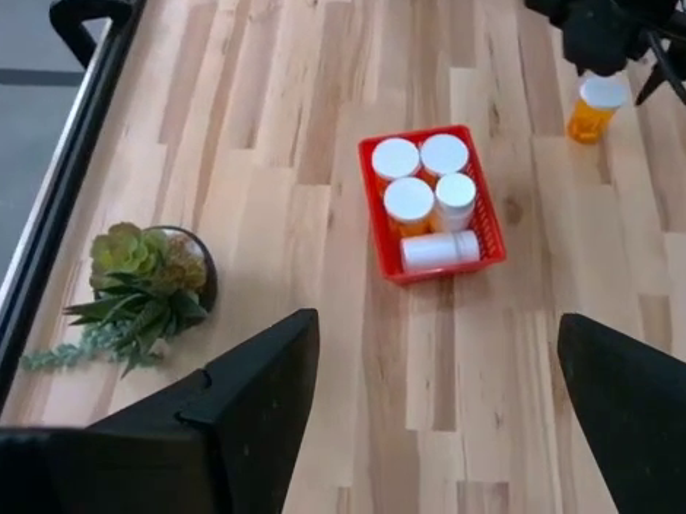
check: width of the cap at (407,194) < 7.6cm? Reply YES or NO.
YES
farther from camera: the small green potted plant at (155,282) or the cap at (407,194)?
the cap
